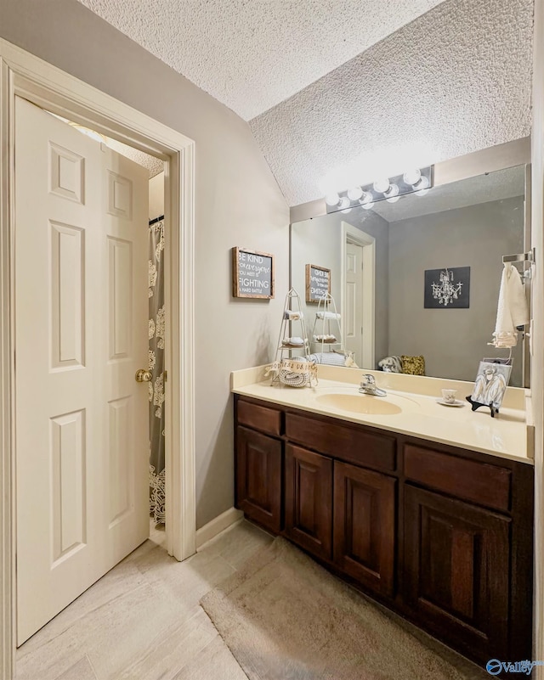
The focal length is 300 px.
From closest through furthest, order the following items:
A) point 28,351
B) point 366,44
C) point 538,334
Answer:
point 538,334, point 28,351, point 366,44

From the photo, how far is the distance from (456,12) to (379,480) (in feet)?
6.17

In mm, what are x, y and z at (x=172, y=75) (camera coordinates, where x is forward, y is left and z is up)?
(1433, 477, 1266)

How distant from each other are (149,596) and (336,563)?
2.79 ft

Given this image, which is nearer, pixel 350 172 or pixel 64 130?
pixel 64 130

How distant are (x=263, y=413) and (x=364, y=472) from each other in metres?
0.60

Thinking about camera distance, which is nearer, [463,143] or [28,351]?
[28,351]

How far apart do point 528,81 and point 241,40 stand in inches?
48.2

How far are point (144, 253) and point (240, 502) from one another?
5.07 ft

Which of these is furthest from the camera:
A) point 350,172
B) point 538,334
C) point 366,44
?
point 350,172

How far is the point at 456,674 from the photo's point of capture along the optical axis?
41.1 inches

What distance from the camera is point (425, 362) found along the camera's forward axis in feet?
5.50

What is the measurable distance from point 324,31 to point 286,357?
5.58 feet

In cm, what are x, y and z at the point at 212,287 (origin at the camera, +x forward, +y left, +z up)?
(166, 33, 29)

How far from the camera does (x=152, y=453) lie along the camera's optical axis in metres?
1.91

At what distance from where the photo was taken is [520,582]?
937mm

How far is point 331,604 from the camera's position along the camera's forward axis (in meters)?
1.30

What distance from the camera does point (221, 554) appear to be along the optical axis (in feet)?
5.21

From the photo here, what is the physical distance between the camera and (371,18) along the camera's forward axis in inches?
48.3

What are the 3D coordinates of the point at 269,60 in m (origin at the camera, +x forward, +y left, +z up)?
(1.42, 0.01, 1.32)

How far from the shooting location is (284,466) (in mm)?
1572

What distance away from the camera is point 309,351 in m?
2.15
